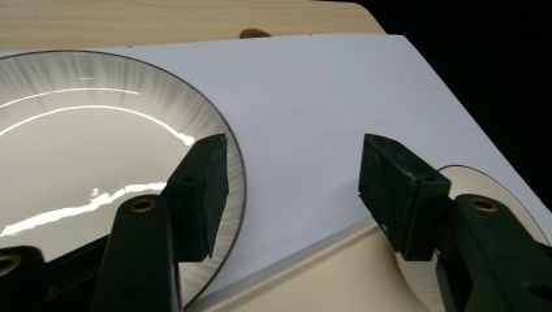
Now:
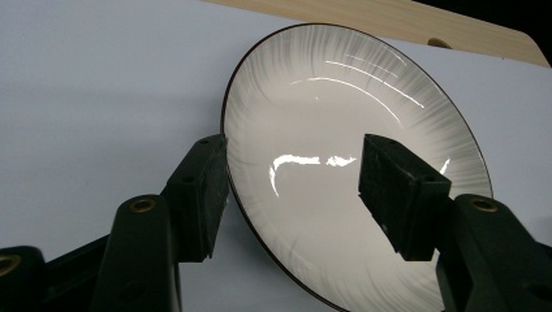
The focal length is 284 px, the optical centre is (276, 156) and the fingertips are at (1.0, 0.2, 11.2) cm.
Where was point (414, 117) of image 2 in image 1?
[182, 120]
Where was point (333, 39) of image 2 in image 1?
[54, 66]
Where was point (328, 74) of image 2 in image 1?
[68, 103]
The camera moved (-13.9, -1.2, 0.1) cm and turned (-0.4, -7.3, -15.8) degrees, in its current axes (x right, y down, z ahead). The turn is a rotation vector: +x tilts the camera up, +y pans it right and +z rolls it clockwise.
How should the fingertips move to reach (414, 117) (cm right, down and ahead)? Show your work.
Same point in image 1: (182, 120)
Lens distortion: small
With the camera's turn undone = (182, 120) rotated by (0.4, 7.3, 15.8) degrees = (233, 100)
Shift in x = 233 − 414 = -181 px
Pixels from centre = 233 − 276 = -43 px
Depth = (focal length × move right − pixels from centre × move ahead) ÷ shift = (284 × (-13.9) − (-43) × 0.1) ÷ (-181) = (-3947.6 − (-4.3)) ÷ (-181) = -3943.3 ÷ (-181) = 21.8 cm
Right of the camera = (x − centre x) × depth ÷ focal length = (414 − 276) × 21.8 ÷ 284 = 10.6 cm
Down from the camera = (y − centre y) × depth ÷ focal length = (117 − 156) × 21.8 ÷ 284 = -3.0 cm
Offset = (right, down, depth) − fingertips = (10.6, -3.0, 21.8) − (1.0, 0.2, 11.2) = (9.6, -3.2, 10.6) cm
Between the fingers? no
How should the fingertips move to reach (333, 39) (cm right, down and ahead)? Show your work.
Same point in image 1: (54, 66)
Lens distortion: small
With the camera's turn undone = (54, 66) rotated by (0.4, 7.3, 15.8) degrees = (136, 23)
Shift in x = 136 − 333 = -197 px
Pixels from centre = 136 − 276 = -140 px
Depth = (focal length × move right − pixels from centre × move ahead) ÷ shift = (284 × (-13.9) − (-140) × 0.1) ÷ (-197) = (-3947.6 − (-14)) ÷ (-197) = -3933.6 ÷ (-197) = 20.0 cm
Right of the camera = (x − centre x) × depth ÷ focal length = (333 − 276) × 20.0 ÷ 284 = 4.0 cm
Down from the camera = (y − centre y) × depth ÷ focal length = (39 − 156) × 20.0 ÷ 284 = -8.2 cm
Offset = (right, down, depth) − fingertips = (4.0, -8.2, 20.0) − (1.0, 0.2, 11.2) = (3.0, -8.4, 8.8) cm
Between the fingers? no
